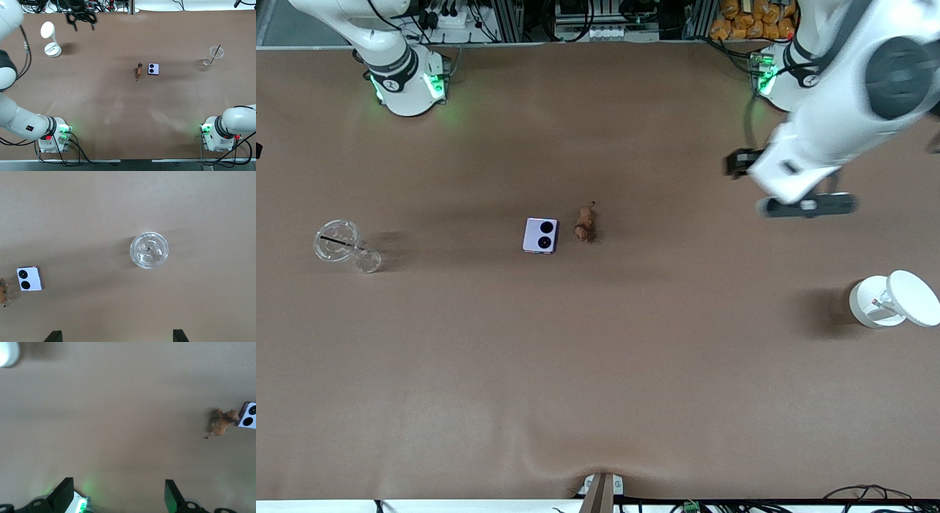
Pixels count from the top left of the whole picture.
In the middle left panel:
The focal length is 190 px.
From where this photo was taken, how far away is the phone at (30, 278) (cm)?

It's about 64.1 centimeters away.

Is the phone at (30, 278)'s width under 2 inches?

no

